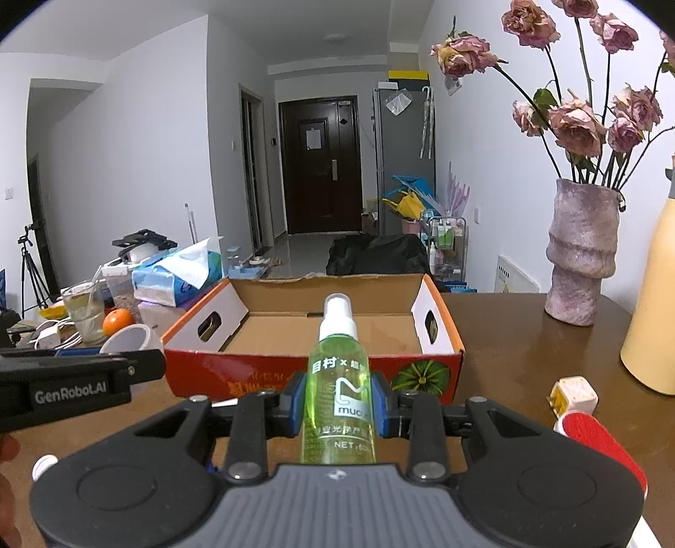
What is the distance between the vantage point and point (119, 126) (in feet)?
7.227

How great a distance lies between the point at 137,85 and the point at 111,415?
3.336 meters

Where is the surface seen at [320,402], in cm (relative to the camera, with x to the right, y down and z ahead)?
(-0.7, 3.9, 12.2)

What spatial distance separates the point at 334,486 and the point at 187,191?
2.977 m

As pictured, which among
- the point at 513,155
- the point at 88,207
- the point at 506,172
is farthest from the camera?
the point at 88,207

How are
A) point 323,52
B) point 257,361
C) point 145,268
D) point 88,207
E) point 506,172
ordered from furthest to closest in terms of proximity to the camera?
point 323,52, point 88,207, point 506,172, point 145,268, point 257,361

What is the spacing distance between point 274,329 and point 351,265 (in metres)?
1.089

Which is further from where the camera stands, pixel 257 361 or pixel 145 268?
pixel 145 268

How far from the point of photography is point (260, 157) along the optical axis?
369.6 centimetres

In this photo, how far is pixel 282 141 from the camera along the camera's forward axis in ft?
13.918

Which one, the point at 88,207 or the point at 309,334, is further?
the point at 88,207

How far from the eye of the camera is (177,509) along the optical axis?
0.132ft

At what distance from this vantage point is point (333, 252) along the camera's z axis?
1506 mm

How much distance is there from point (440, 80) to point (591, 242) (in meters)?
2.484

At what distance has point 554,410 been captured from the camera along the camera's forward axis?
0.273 metres

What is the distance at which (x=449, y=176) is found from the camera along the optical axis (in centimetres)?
224.9

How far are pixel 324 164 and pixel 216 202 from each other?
7.555ft

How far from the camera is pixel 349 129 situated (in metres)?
4.099

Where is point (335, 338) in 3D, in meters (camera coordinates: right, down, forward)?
(-0.002, 0.016, 0.151)

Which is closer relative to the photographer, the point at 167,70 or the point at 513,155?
the point at 513,155

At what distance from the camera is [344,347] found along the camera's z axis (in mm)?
146

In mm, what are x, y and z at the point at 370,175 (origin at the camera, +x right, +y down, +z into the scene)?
(475, -1903, 4365)

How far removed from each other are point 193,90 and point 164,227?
133.1cm
